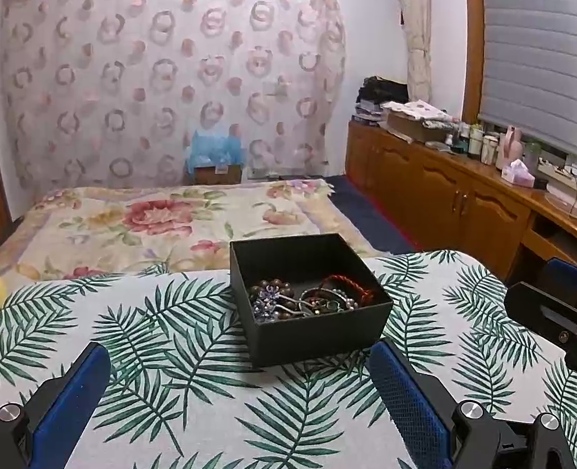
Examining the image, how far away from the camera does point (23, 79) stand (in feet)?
4.475

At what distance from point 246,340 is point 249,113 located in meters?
1.998

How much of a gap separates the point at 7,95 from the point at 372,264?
2.313 metres

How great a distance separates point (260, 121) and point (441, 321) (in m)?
1.991

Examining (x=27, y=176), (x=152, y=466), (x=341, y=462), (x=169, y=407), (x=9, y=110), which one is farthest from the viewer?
(x=27, y=176)

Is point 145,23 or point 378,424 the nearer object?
point 378,424

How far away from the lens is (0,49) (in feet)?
3.898

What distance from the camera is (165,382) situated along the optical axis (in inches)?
9.37

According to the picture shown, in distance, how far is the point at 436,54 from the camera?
1.839 metres

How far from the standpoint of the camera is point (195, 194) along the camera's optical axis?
1.337 meters

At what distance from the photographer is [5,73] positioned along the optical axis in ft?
4.211

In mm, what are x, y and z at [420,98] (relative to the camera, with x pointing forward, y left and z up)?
(1970, -933, 929)

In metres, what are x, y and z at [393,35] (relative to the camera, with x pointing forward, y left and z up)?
(2.064, -0.859, 1.517)

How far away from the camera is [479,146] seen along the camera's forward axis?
158.6cm

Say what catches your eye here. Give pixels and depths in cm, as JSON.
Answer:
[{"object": "leaf-print cloth", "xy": [189, 421], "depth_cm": 20.9}, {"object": "floral bedspread", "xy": [178, 221], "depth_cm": 113.1}, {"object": "black open box", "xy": [315, 334], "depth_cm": 26.2}]

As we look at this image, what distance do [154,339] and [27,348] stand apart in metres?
0.140

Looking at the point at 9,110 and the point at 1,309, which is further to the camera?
the point at 9,110

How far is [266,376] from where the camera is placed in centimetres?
26.0
